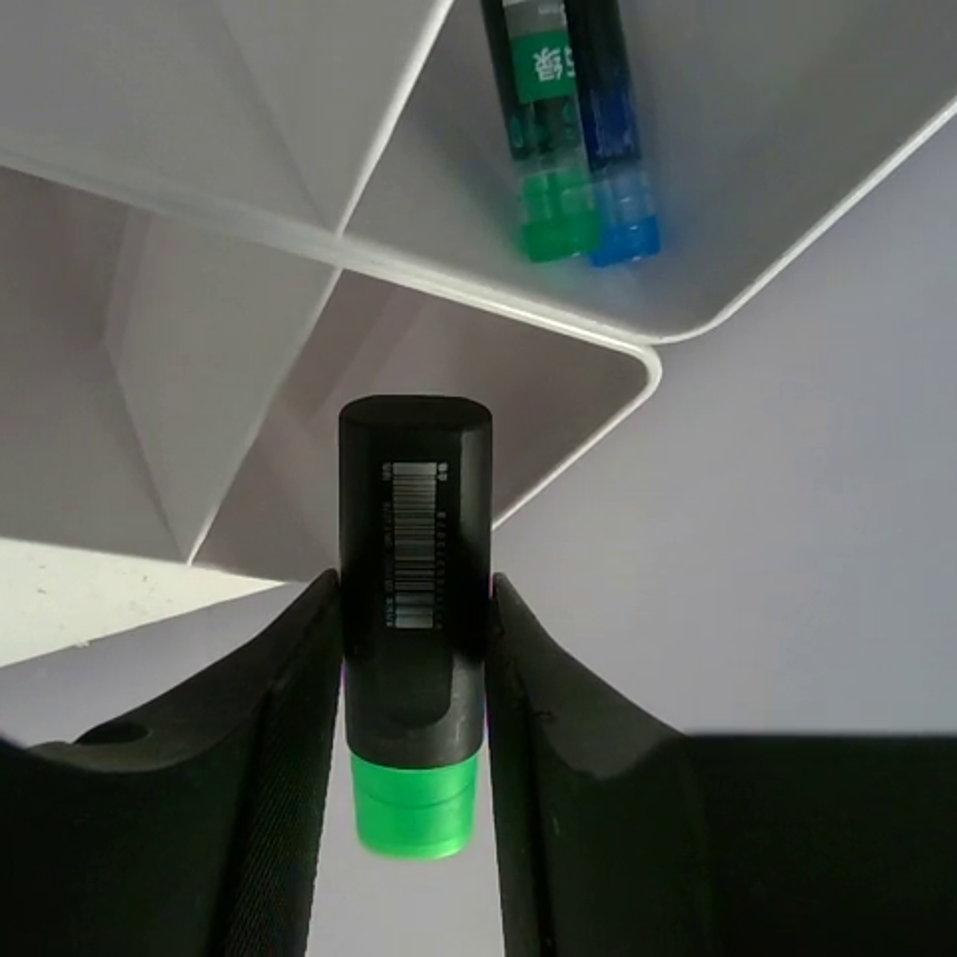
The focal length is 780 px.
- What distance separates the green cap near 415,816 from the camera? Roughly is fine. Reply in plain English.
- Relative to the camera, the green cap near 415,816 sits at a depth of 14cm.
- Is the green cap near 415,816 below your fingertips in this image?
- Yes.
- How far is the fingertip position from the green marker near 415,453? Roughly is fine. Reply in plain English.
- The green marker near 415,453 sits 4cm from the gripper's fingertips.
